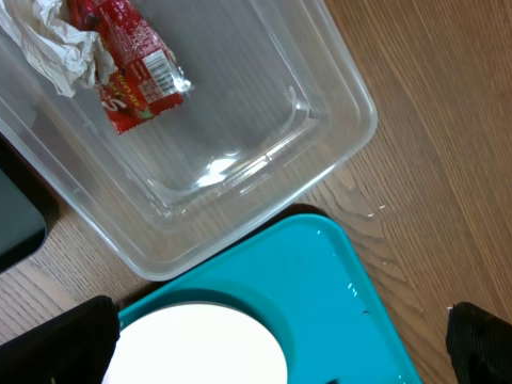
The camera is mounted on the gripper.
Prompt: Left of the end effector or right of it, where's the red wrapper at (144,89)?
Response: left

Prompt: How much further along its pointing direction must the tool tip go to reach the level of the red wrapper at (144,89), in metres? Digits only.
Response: 0.198

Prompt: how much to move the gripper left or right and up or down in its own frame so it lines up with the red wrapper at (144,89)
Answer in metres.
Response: 0.105 left, 0.028 up

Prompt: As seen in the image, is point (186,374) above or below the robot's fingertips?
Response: below

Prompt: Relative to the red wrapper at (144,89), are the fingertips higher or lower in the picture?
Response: lower

